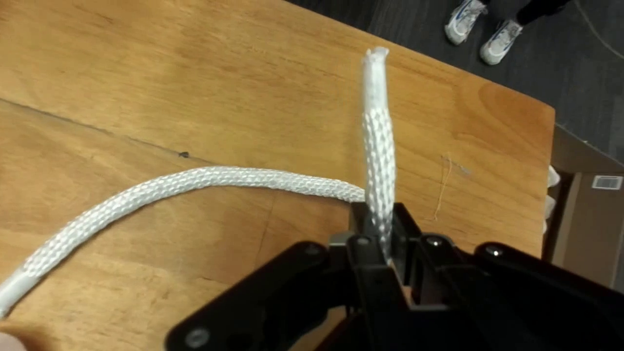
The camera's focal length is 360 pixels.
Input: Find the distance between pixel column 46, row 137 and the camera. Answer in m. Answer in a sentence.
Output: The camera sees pixel column 46, row 137 at a depth of 0.228 m.
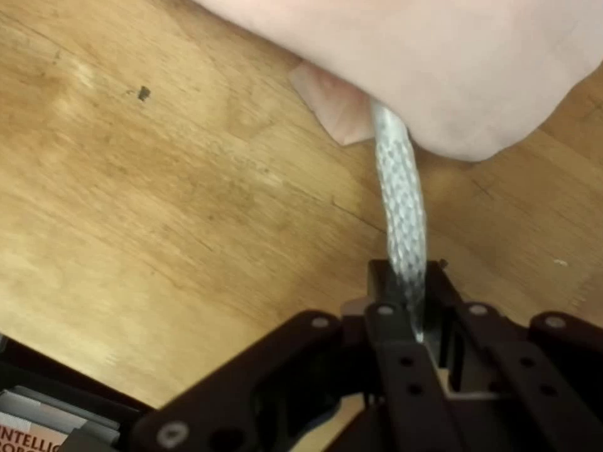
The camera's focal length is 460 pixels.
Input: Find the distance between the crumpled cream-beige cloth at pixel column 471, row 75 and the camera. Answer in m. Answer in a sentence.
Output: The camera sees the crumpled cream-beige cloth at pixel column 471, row 75 at a depth of 0.170 m.
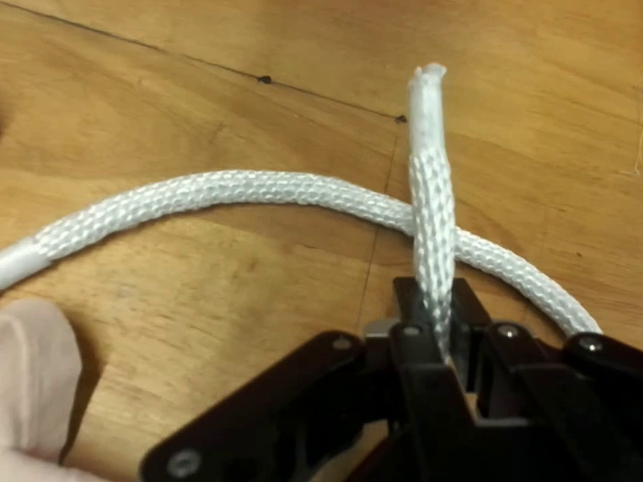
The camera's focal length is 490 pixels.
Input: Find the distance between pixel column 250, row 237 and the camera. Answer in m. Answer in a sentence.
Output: The camera sees pixel column 250, row 237 at a depth of 0.213 m.
